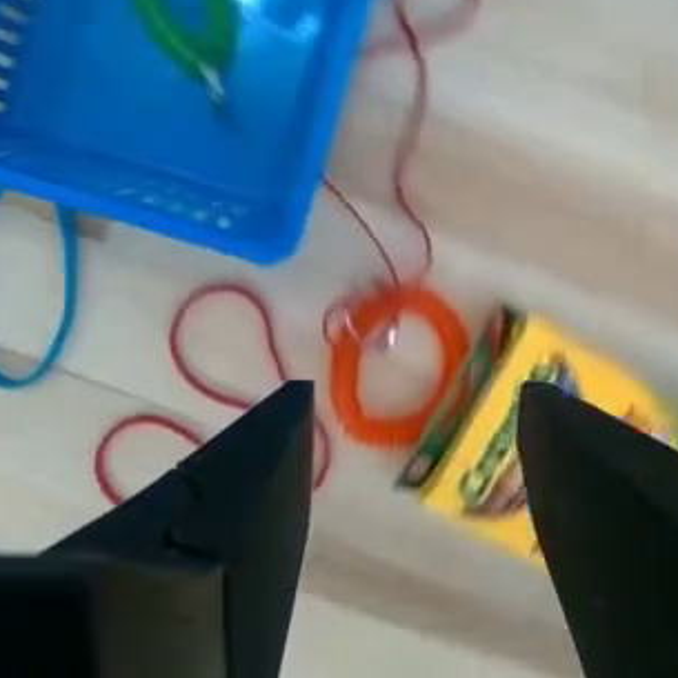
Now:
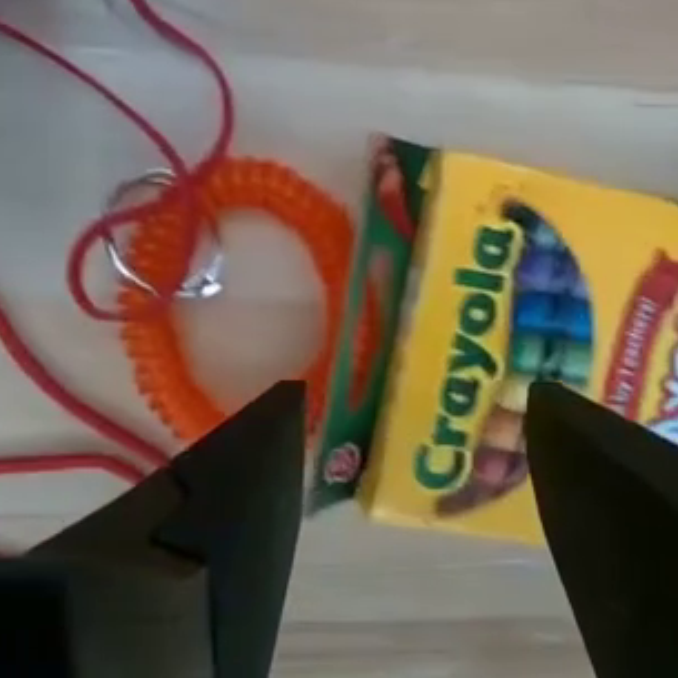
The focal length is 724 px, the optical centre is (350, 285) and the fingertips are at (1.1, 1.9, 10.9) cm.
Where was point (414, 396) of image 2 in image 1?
[472, 442]
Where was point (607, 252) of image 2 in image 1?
[604, 395]
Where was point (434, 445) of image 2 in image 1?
[474, 473]
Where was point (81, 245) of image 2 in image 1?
[333, 307]
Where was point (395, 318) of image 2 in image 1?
[474, 397]
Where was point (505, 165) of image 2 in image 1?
[560, 333]
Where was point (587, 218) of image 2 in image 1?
[597, 376]
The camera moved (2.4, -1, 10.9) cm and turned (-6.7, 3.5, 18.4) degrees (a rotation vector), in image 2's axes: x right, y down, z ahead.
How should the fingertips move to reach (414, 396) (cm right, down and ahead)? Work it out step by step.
In image 1: (472, 442)
Lens distortion: small
With the camera's turn undone = (472, 442) rotated by (6.7, -3.5, -18.4) degrees = (455, 317)
Shift in y = 317 − 396 = -79 px
Pixels from centre = 317 − 285 = 32 px
Depth = (focal length × move down − pixels from centre × move ahead) ÷ shift = (724 × (-1) − 32 × 10.9) ÷ (-79) = (-724 − 348.8) ÷ (-79) = -1072.8 ÷ (-79) = 13.6 cm
Right of the camera = (x − centre x) × depth ÷ focal length = (414 − 350) × 13.6 ÷ 724 = 1.2 cm
Down from the camera = (y − centre y) × depth ÷ focal length = (396 − 285) × 13.6 ÷ 724 = 2.1 cm
From the fingertips = (right, down, depth) − fingertips = (1.2, 2.1, 13.6) − (1.1, 1.9, 10.9) = (0.1, 0.2, 2.7) cm
Is that point where the fingertips would close? no
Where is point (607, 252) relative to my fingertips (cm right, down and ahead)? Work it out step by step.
In image 1: (604, 395)
Lens distortion: small
With the camera's turn undone = (604, 395) rotated by (6.7, -3.5, -18.4) degrees = (563, 233)
Shift in x = 563 − 607 = -44 px
Pixels from centre = 563 − 350 = 213 px
Depth = (focal length × move right − pixels from centre × move ahead) ÷ shift = (724 × 2.4 − 213 × 10.9) ÷ (-44) = (1737.6 − 2321.7) ÷ (-44) = -584.1 ÷ (-44) = 13.3 cm
Right of the camera = (x − centre x) × depth ÷ focal length = (607 − 350) × 13.3 ÷ 724 = 4.7 cm
Down from the camera = (y − centre y) × depth ÷ focal length = (252 − 285) × 13.3 ÷ 724 = -0.6 cm
From the fingertips = (right, down, depth) − fingertips = (4.7, -0.6, 13.3) − (1.1, 1.9, 10.9) = (3.6, -2.5, 2.4) cm
Is that point where the fingertips would close? no
